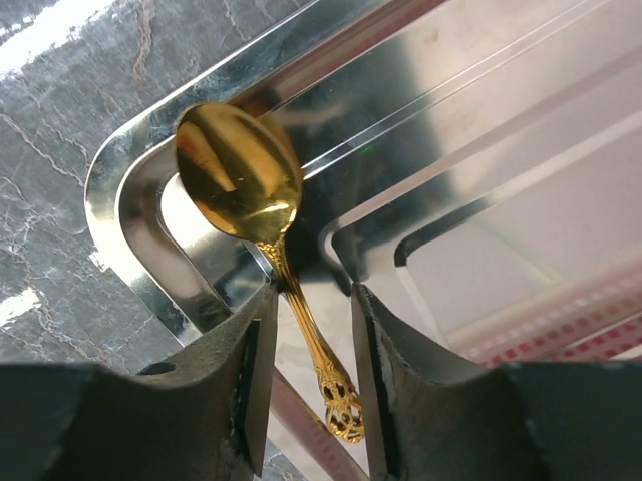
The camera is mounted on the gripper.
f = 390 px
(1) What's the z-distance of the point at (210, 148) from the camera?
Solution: Approximately 10.8 cm.
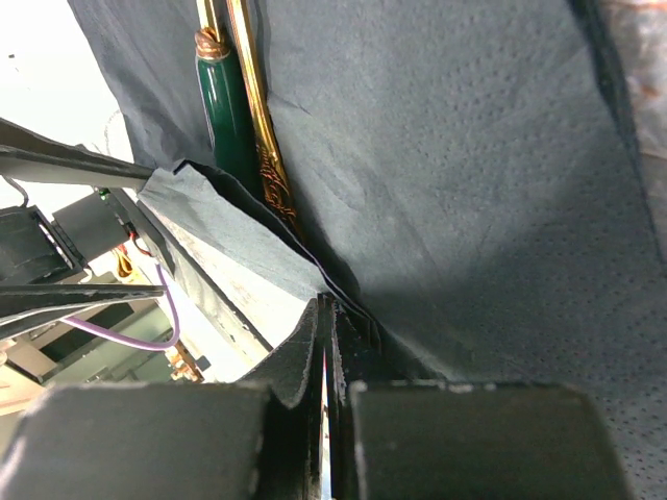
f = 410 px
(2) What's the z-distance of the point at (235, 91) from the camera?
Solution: Approximately 10.6 cm.
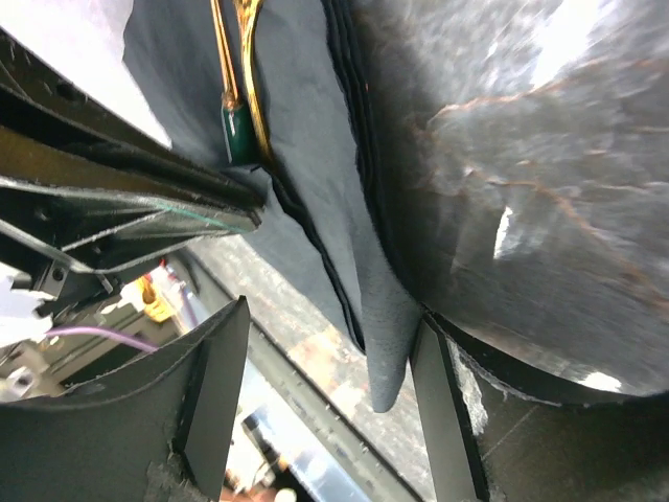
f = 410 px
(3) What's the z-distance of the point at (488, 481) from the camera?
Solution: Approximately 7.5 cm.
